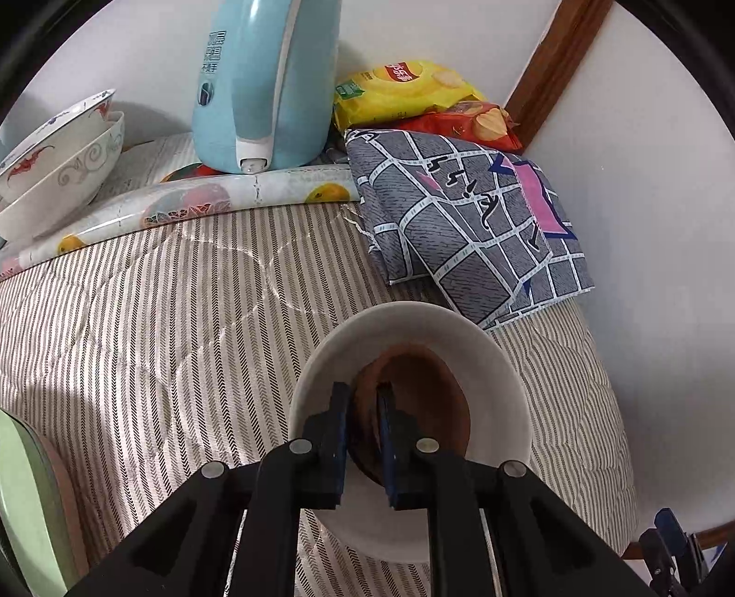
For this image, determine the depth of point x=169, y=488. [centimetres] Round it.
10 centimetres.
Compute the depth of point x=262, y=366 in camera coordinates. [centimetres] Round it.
16 centimetres.
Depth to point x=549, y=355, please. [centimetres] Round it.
23 centimetres.
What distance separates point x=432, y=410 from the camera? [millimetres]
132 millimetres.
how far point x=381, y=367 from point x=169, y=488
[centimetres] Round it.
14 centimetres.
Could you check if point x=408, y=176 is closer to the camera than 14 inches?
Yes.
